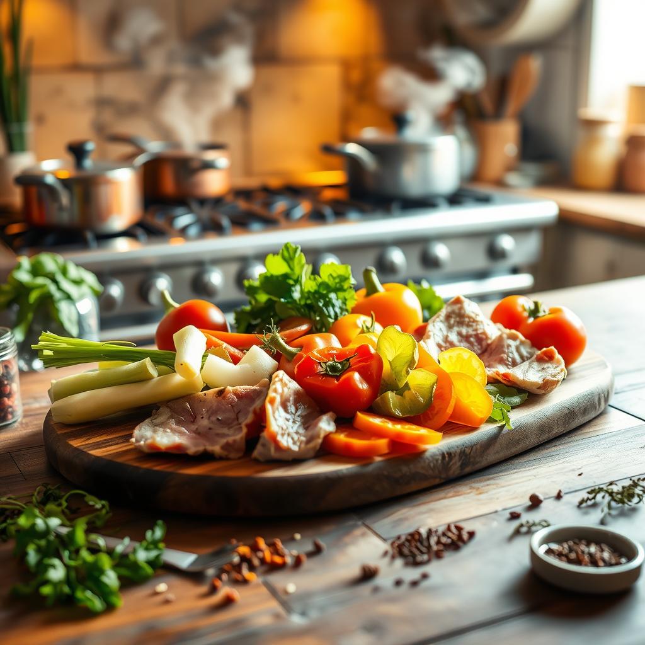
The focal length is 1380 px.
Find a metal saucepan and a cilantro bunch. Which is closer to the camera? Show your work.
Metal saucepan: at (400, 164), depth: about 238.6 cm
Cilantro bunch: at (296, 292), depth: about 140.9 cm
Compare the depths: 140.9 < 238.6
Answer: cilantro bunch
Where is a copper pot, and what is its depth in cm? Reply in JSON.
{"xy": [82, 193], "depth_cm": 210.0}
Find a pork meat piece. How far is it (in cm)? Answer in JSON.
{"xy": [205, 422], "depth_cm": 125.6}
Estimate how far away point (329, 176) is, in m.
2.858
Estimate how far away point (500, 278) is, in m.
2.392
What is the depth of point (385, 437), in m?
1.225
